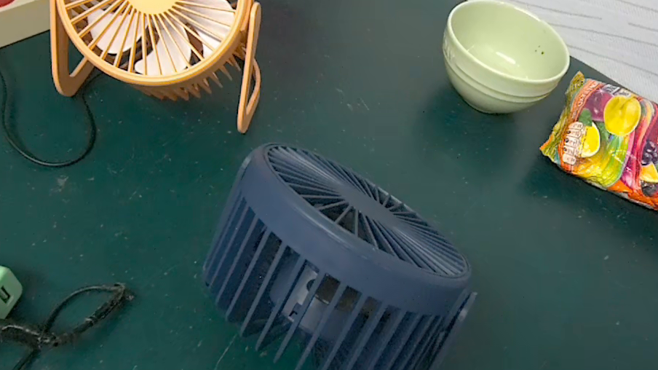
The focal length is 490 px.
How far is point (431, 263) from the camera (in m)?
0.240
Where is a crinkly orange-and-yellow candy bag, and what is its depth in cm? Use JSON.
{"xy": [625, 143], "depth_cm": 43.2}
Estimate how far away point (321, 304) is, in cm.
23.0
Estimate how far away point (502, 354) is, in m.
0.334
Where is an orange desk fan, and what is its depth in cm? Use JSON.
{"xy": [155, 7], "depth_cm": 35.4}
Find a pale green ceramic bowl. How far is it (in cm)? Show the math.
Position in the image: (504, 52)
Endpoints: (442, 44), (563, 74)
Size in the image = √((563 - 442)² + (74 - 44)²) = 125 px
Real size ≈ 12.0 cm
Distance from the camera = focal length · real size / size in the image = 490 · 12.0 / 125 = 47.0 cm
